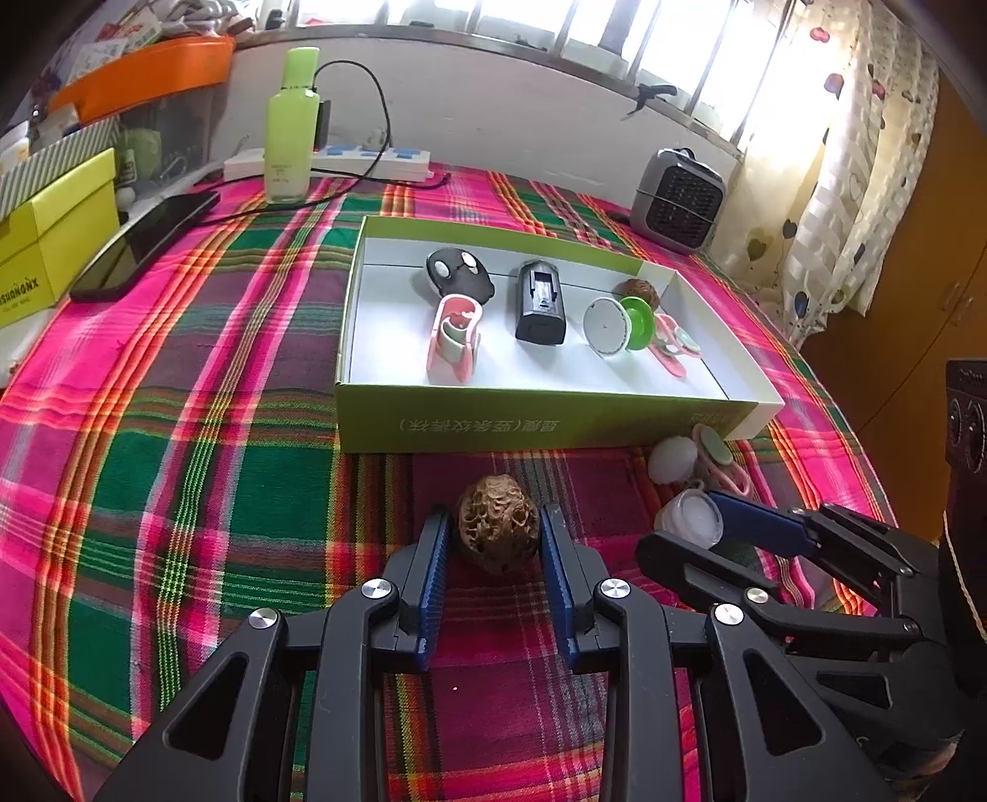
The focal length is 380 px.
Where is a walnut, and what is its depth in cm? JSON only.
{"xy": [498, 519], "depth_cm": 10.4}
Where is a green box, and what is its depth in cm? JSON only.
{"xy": [529, 396], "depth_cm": 12.7}
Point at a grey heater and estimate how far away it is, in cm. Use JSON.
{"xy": [680, 196], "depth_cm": 37.7}
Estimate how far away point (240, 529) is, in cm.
10.6
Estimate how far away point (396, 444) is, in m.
0.14
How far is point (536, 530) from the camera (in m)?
0.11
